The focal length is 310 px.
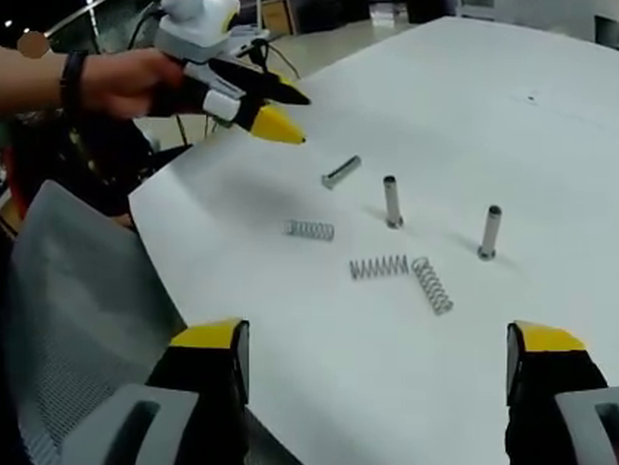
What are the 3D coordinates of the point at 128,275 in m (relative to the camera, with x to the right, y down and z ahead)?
(-0.258, 0.067, 0.388)

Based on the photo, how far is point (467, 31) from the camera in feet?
2.347

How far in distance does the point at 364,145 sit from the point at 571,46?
0.766 meters

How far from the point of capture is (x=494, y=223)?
0.715 feet

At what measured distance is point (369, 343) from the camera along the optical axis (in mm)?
238

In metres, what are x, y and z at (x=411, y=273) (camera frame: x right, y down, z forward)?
(0.090, 0.039, 0.268)

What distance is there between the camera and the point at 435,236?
11.22 inches

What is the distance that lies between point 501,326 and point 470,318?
27mm

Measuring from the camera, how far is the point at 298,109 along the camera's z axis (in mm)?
558

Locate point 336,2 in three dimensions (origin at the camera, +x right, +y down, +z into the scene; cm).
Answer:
(27.0, -362.2, 398.3)

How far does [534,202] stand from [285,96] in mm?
303

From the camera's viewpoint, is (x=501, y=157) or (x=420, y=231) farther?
(x=501, y=157)

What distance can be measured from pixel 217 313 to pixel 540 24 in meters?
1.393

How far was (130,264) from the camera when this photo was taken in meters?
0.401

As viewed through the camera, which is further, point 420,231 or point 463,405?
point 420,231

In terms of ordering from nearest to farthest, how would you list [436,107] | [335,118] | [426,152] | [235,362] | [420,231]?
[235,362] → [420,231] → [426,152] → [436,107] → [335,118]

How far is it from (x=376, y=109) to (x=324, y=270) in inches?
12.49

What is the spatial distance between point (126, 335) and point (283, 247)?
0.752 feet

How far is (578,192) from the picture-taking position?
254 mm

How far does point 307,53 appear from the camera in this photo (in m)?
3.439

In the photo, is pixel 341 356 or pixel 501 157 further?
pixel 501 157

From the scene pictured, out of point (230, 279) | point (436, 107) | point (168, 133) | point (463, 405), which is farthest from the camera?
point (168, 133)

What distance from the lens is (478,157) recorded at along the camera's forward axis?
13.40 inches
